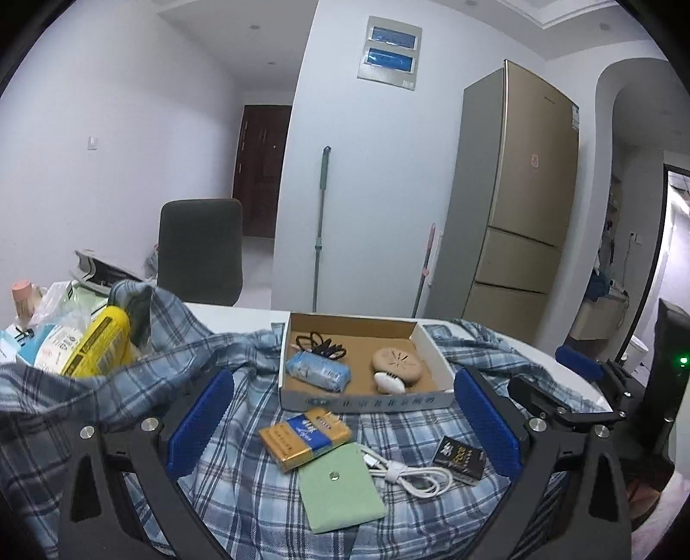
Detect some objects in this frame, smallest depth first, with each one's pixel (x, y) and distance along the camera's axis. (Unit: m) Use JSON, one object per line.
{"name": "green notebook", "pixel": [337, 490], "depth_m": 0.200}
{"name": "white charging cable", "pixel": [439, 480], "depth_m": 0.213}
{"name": "black small box", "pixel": [466, 464], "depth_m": 0.224}
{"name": "yellow tissue pack", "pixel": [295, 442], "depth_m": 0.236}
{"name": "blue tissue pack", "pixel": [331, 375], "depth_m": 0.337}
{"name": "white computer mouse", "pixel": [387, 383], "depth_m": 0.337}
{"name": "round brown case", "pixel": [399, 363], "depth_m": 0.396}
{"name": "black cable", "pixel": [315, 343], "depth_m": 0.435}
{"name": "cardboard box", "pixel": [361, 337], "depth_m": 0.482}
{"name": "gray chair", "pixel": [200, 241], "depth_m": 0.934}
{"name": "gold refrigerator", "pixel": [505, 230], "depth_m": 0.973}

